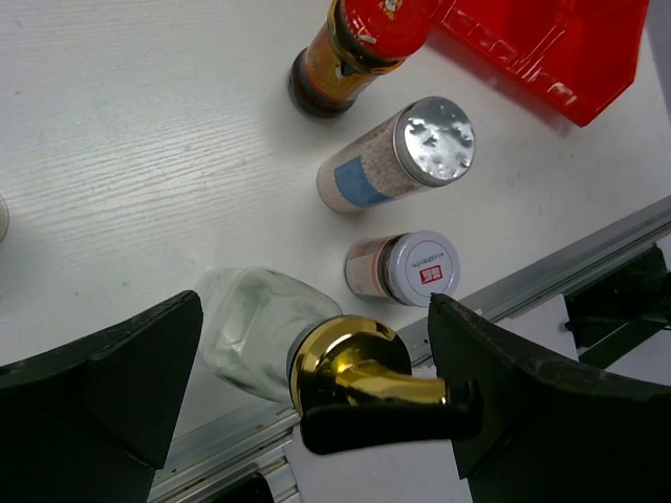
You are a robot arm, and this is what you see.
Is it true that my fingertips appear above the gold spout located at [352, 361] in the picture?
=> Yes.
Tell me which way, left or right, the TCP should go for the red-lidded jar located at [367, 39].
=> That's right.
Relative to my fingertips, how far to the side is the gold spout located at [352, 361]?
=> For the gold spout located at [352, 361]: 1.2cm right.
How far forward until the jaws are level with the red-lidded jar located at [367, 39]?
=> 19.4cm.
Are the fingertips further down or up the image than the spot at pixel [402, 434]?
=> The fingertips are further up in the image.
